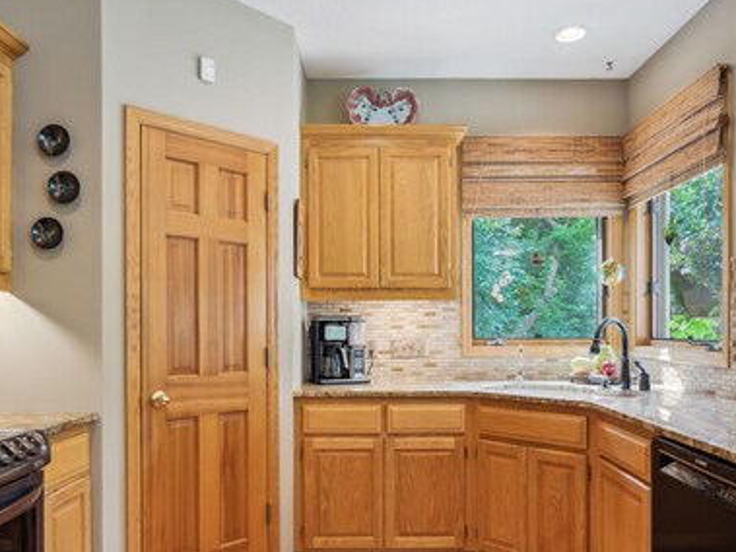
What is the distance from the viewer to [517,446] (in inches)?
111

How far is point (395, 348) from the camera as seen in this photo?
3.64m

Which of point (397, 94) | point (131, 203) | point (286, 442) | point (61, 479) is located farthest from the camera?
point (397, 94)

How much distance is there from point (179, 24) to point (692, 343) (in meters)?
2.84

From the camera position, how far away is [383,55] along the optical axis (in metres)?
3.45

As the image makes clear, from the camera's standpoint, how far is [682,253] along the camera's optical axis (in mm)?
3135

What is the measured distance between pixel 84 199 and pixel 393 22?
5.54ft

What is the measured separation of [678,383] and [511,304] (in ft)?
3.63

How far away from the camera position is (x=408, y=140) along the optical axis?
3.42 meters

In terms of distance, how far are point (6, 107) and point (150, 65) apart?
573 millimetres

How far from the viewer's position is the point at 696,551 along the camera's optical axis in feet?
5.46

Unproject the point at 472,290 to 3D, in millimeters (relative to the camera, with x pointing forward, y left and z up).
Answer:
(3735, -659, -100)

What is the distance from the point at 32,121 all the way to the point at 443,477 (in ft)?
7.92

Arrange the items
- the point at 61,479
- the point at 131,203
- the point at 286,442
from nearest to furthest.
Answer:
the point at 61,479 → the point at 131,203 → the point at 286,442

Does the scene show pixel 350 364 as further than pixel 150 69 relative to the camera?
Yes

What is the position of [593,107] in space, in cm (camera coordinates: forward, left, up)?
(373, -138, 101)

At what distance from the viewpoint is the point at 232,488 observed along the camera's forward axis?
270 centimetres

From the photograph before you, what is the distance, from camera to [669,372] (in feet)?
9.86

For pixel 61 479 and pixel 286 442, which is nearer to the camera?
pixel 61 479

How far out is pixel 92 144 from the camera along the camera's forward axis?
7.96ft

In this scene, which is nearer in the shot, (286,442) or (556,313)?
(286,442)

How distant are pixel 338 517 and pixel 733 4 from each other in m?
2.95

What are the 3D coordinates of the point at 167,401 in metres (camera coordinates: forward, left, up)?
(2.51, 0.84, -0.53)
